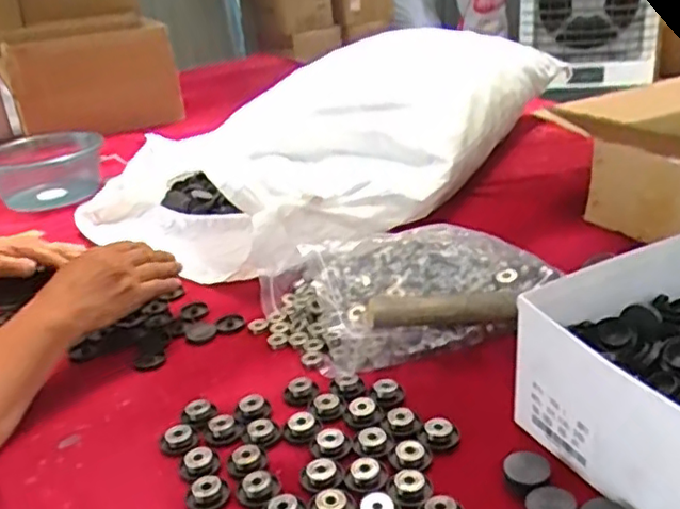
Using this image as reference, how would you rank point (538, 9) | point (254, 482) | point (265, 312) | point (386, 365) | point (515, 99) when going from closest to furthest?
point (254, 482) → point (386, 365) → point (265, 312) → point (515, 99) → point (538, 9)

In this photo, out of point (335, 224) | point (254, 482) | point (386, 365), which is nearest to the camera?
point (254, 482)

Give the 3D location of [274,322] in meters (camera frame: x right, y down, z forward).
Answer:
(-0.072, 0.074, 0.737)

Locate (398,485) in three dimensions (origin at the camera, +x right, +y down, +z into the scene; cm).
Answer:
(4.3, 17.1, 49.8)

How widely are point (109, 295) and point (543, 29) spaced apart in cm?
246.3

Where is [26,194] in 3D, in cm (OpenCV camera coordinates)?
(-58.0, -11.1, 123.9)

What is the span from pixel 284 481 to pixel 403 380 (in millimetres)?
151

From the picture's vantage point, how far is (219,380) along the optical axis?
2.169 feet

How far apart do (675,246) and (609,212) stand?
0.312m

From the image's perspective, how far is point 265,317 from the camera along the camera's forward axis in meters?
0.748

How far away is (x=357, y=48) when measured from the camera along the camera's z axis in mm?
1331

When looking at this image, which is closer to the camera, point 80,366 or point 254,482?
point 254,482

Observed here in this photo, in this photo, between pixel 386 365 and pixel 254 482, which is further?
pixel 386 365

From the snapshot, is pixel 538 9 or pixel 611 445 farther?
pixel 538 9

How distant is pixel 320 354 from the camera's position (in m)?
0.670

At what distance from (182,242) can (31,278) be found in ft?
0.692

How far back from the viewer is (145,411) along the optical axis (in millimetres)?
617

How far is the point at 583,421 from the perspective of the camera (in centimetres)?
47.5

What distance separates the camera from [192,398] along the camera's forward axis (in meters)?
0.621

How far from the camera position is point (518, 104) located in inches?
49.37

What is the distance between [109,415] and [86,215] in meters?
0.485

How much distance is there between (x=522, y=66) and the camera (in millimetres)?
1286

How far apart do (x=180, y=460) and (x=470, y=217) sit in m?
0.601
